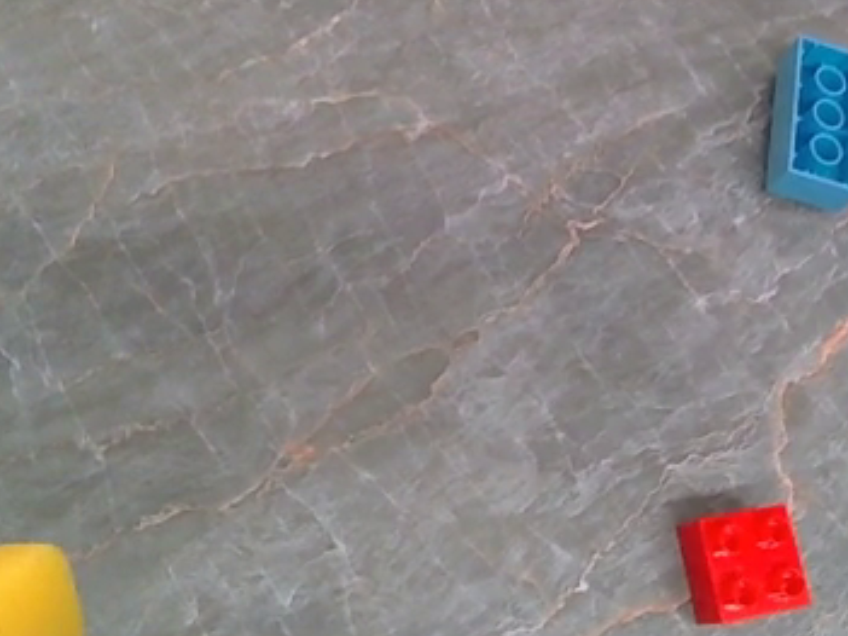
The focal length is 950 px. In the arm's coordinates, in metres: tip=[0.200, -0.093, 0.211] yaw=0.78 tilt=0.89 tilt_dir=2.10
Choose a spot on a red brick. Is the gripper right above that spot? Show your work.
Red brick: pixel (745, 564)
Spot straight below the gripper: (353, 627)
Offset right in the picture ~ 0.118 m
Offset up in the picture ~ 0.018 m
Picture right, in the arm's axes = (cos(yaw), sin(yaw)) = (cos(0.78), sin(0.78)) = (0.711, 0.703)
Picture up, in the arm's axes = (-sin(yaw), cos(yaw)) = (-0.703, 0.711)
Move = offset right * picture right + offset up * picture up = 0.118 * (0.711, 0.703) + 0.018 * (-0.703, 0.711) = (0.071, 0.096) m
Goal = tip + move = (0.200, -0.093) + (0.071, 0.096) = (0.271, 0.003) m
Distance to move = sqrt(0.071**2 + 0.096**2) = 0.119 m
Lined up (within 0.02 m)? 0.119 >= 0.02, so no
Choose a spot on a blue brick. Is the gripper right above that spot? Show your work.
Blue brick: pixel (817, 124)
Spot straight below the gripper: (353, 627)
Offset right in the picture ~ 0.162 m
Offset up in the picture ~ 0.178 m
Picture right, in the arm's axes = (cos(yaw), sin(yaw)) = (cos(0.78), sin(0.78)) = (0.711, 0.703)
Picture up, in the arm's axes = (-sin(yaw), cos(yaw)) = (-0.703, 0.711)
Move = offset right * picture right + offset up * picture up = 0.162 * (0.711, 0.703) + 0.178 * (-0.703, 0.711) = (-0.010, 0.240) m
Goal = tip + move = (0.200, -0.093) + (-0.010, 0.240) = (0.190, 0.147) m
Distance to move = sqrt((-0.010)**2 + 0.240**2) = 0.240 m
Lined up (within 0.02 m)? 0.240 >= 0.02, so no
